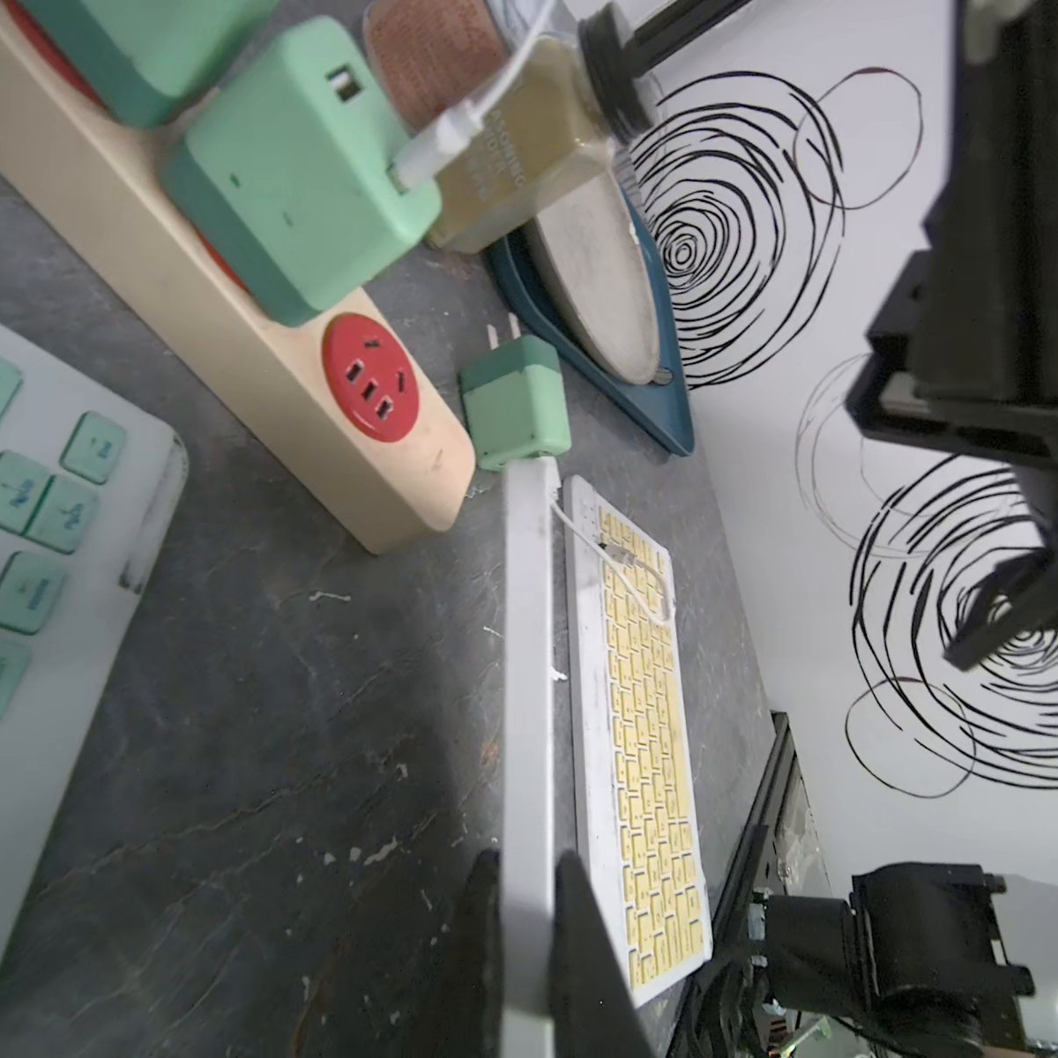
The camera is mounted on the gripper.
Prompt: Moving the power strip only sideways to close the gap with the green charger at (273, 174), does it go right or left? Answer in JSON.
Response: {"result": "right"}

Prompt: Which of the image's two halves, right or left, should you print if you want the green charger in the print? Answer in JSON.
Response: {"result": "left"}

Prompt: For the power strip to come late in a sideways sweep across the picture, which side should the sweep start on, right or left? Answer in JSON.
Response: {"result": "right"}

